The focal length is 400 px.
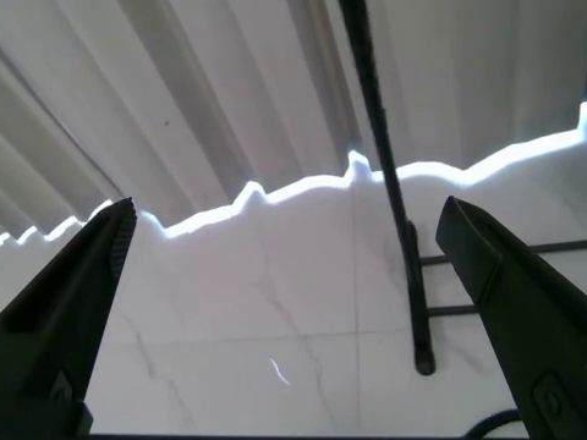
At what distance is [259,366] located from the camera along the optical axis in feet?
3.07

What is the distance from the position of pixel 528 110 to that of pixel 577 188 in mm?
222

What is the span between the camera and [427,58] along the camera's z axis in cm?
91.9

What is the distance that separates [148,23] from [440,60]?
2.218 ft

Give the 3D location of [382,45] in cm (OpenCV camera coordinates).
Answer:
(19.8, -39.6, 92.5)

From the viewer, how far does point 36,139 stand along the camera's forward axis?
124.1cm

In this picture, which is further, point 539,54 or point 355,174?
point 355,174

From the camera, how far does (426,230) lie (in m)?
1.06

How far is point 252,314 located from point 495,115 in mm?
773

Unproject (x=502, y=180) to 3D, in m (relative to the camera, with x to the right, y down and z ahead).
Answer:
(0.535, -0.103, 1.082)

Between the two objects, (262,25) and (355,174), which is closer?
(262,25)

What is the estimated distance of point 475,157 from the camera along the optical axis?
107.8cm

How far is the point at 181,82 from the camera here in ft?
3.33

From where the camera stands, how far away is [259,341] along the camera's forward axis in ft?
3.21

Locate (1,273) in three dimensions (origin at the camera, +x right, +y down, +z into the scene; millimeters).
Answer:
(-1168, 214, 1469)

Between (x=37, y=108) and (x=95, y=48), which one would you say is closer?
(x=95, y=48)

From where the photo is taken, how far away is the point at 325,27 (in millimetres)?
939

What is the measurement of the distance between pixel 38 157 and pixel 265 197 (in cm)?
80.5

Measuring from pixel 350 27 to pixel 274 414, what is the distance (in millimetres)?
759

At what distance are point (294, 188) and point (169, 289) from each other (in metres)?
0.49

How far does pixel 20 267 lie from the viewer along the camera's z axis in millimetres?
1461
